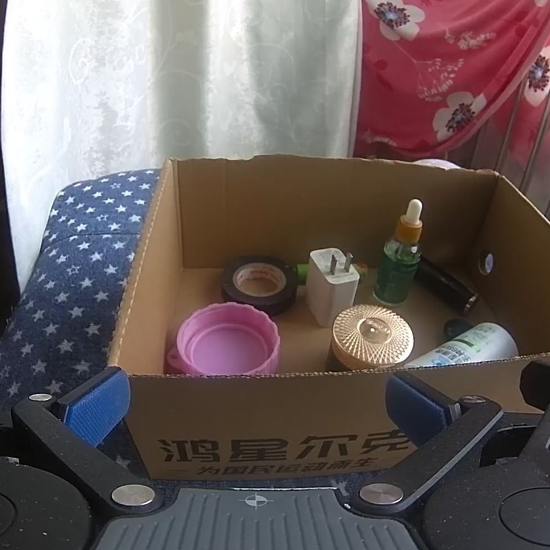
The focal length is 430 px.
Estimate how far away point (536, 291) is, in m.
0.318
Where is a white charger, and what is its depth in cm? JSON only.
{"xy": [332, 276], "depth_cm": 33.6}
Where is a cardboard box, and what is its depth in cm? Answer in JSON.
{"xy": [304, 420], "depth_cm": 19.9}
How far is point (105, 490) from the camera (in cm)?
6.4
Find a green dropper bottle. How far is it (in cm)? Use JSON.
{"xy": [401, 256], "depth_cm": 35.5}
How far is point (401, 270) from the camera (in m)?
0.358
